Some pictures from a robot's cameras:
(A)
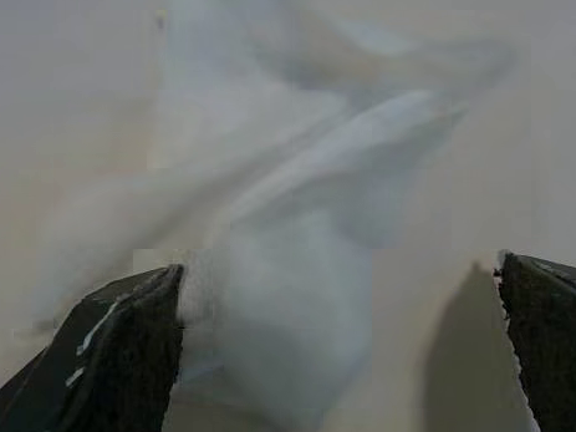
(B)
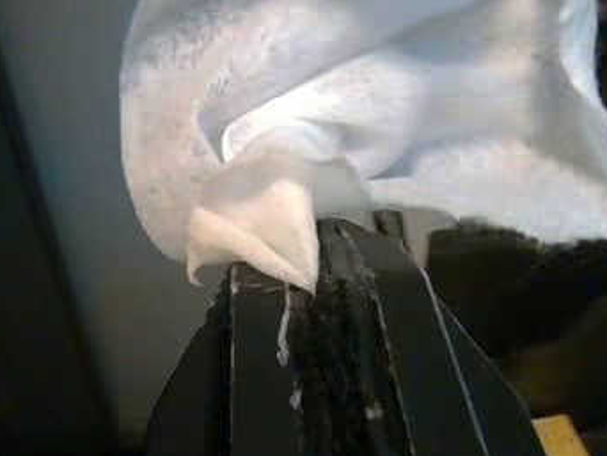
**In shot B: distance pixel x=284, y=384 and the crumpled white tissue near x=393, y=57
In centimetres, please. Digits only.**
5.3

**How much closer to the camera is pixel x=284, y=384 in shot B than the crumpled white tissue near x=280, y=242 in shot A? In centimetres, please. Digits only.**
2.8

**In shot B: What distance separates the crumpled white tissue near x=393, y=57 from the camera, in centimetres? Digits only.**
10.3

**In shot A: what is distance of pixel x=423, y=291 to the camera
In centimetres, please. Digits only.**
10.4

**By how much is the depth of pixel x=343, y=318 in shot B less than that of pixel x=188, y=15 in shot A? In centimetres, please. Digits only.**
3.7

